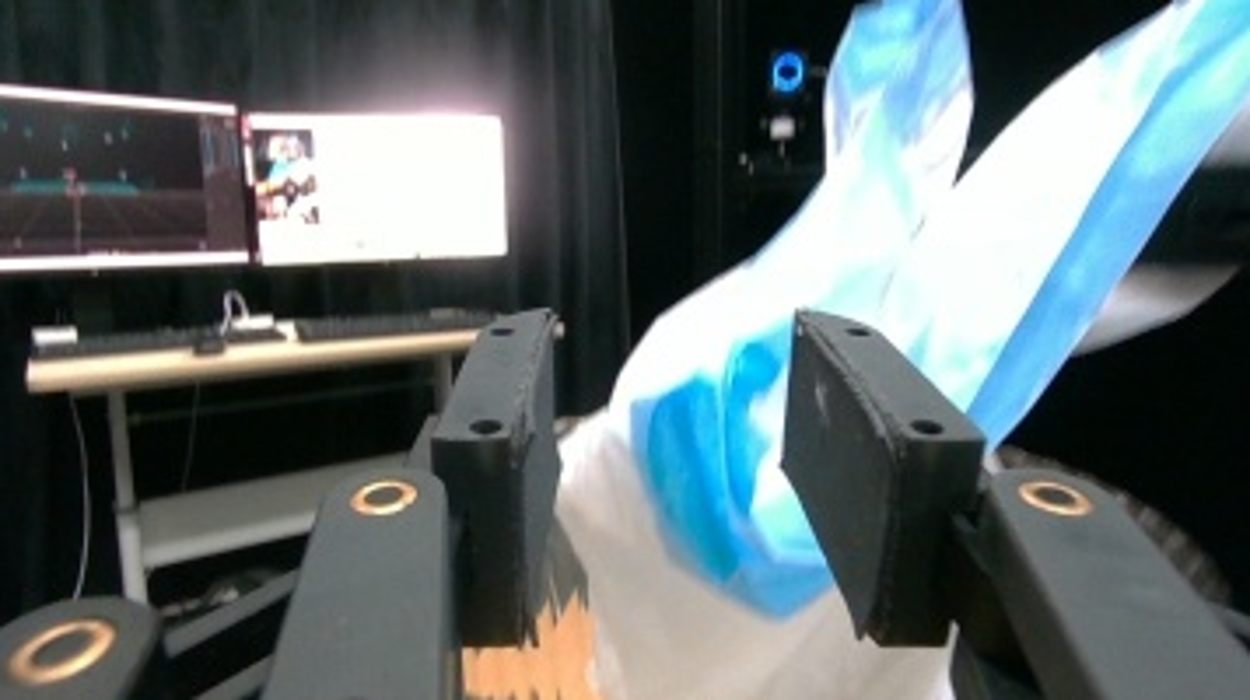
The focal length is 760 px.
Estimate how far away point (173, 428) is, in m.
1.739
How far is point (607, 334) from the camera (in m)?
2.471
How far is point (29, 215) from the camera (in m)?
1.434
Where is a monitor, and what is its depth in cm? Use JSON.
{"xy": [372, 183], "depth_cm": 177.0}
